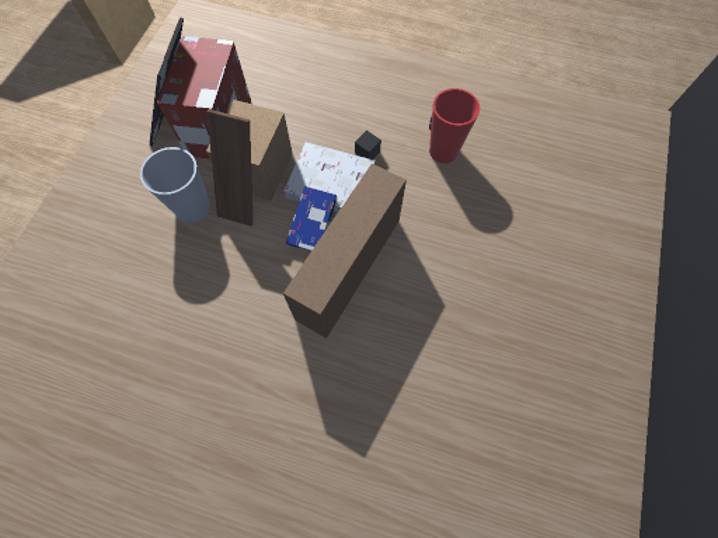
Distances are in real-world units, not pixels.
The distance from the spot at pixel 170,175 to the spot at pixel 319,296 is 31.7 centimetres.
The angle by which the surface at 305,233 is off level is 15 degrees.
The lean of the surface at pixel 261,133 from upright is 90 degrees.
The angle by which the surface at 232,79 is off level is 90 degrees.
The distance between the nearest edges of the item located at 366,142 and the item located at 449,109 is 7.8 centimetres.
